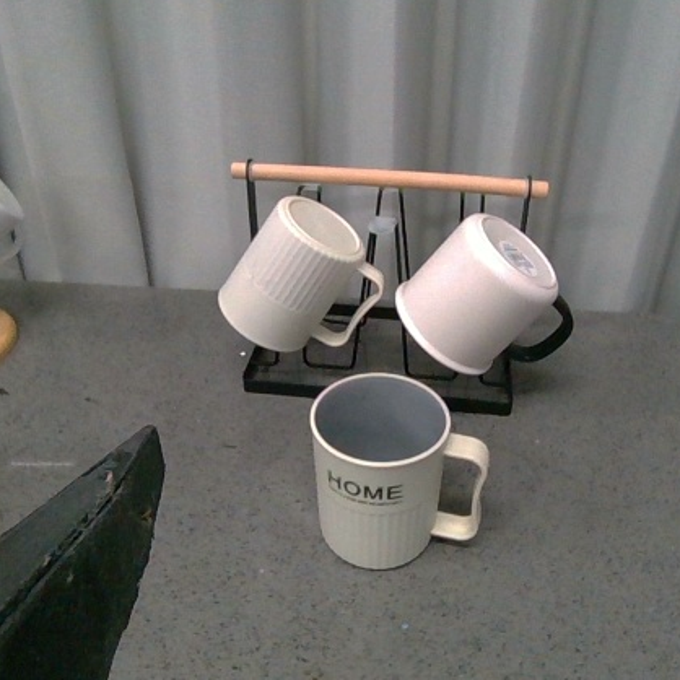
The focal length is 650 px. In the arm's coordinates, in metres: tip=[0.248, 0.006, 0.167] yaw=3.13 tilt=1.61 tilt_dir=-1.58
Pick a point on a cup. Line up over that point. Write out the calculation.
Cup: at (379, 490)
Spot straight below the gripper: below the image
Error right in the image: about -0.004 m
Error up in the image: about 0.193 m
Image right, in the arm's axes = (cos(yaw), sin(yaw)) = (cos(3.13), sin(3.13)) = (-1.000, 0.012)
Image up, in the arm's axes = (-sin(yaw), cos(yaw)) = (-0.012, -1.000)
Move = error right * image right + error up * image up = -0.004 * (-1.000, 0.012) + 0.193 * (-0.012, -1.000) = (0.002, -0.193) m
Goal = tip + move = (0.248, 0.006) + (0.002, -0.193) = (0.250, -0.187) m
Length of the move = sqrt(0.002^2 + (-0.193)^2) = 0.193 m
Already lined up (within 0.02 m)? 0.193 >= 0.02, so no
